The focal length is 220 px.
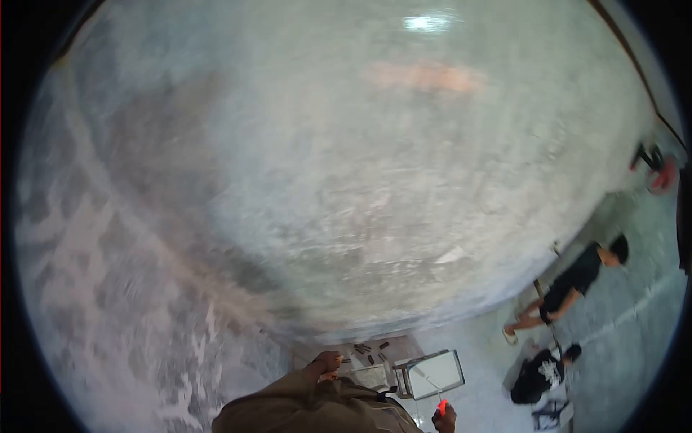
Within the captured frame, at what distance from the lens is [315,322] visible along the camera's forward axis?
1.271 m

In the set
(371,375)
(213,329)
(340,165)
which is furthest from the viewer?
(371,375)

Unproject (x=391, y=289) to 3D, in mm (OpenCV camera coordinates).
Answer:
(167, 323, 962)

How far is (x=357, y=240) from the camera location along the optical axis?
2.165 feet

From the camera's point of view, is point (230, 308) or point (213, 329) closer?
point (213, 329)

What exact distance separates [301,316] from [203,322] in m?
0.576

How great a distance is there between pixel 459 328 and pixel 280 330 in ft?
6.023

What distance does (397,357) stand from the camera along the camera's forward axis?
181.5cm

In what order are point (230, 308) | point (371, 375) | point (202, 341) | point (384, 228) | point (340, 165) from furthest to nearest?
point (371, 375), point (230, 308), point (202, 341), point (384, 228), point (340, 165)

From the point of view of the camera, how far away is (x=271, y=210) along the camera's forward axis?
52.8 centimetres

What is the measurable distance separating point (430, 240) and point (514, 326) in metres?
2.084

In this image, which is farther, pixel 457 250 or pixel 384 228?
pixel 457 250

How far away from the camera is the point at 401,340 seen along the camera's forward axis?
6.170 feet

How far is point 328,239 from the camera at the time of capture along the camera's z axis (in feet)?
2.098

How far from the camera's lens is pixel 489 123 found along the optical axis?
15.41 inches

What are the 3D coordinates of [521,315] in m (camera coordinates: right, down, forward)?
(1.799, 1.051, 1.729)

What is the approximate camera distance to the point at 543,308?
1.473 metres

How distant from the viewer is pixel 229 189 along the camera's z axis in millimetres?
459

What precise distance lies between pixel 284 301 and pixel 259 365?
681 mm

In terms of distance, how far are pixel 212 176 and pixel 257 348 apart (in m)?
1.284

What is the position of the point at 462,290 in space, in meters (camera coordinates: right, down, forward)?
(0.664, 0.450, 1.209)

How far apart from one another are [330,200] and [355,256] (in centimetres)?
27.2

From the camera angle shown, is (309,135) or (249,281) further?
(249,281)
